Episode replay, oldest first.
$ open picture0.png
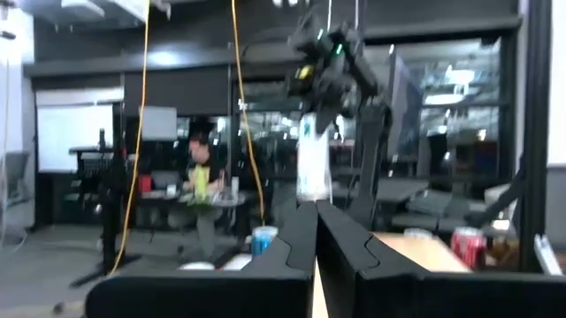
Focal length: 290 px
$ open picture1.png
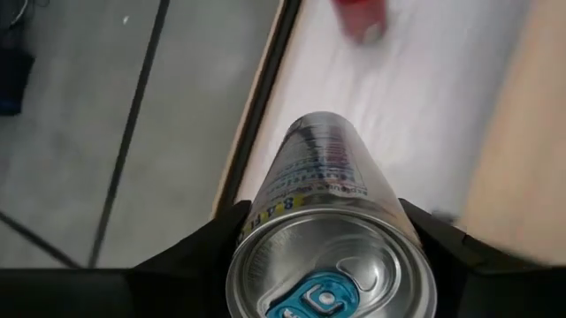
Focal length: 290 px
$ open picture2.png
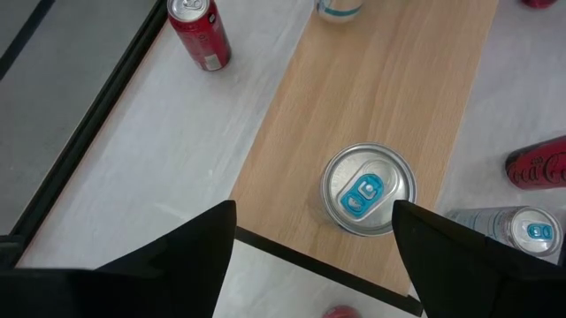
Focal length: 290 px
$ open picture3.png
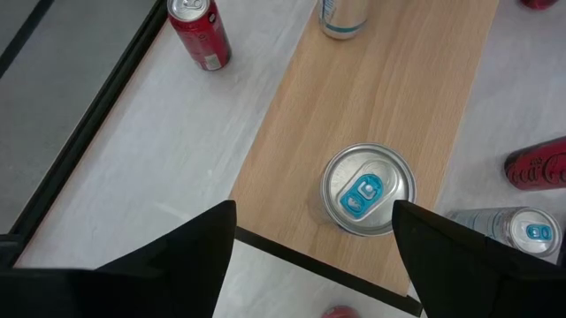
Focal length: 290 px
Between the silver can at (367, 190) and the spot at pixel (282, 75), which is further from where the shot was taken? The spot at pixel (282, 75)
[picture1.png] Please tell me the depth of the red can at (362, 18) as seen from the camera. About 1.1 feet
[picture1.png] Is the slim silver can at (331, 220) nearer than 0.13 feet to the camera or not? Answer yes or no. No
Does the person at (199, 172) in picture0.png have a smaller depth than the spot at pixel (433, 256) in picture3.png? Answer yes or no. No
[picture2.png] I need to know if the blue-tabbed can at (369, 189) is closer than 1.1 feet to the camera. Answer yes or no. Yes
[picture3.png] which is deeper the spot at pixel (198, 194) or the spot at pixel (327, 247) The spot at pixel (198, 194)
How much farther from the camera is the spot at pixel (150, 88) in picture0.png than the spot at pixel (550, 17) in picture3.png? 10.9 feet
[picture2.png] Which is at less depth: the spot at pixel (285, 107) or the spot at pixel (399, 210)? The spot at pixel (399, 210)
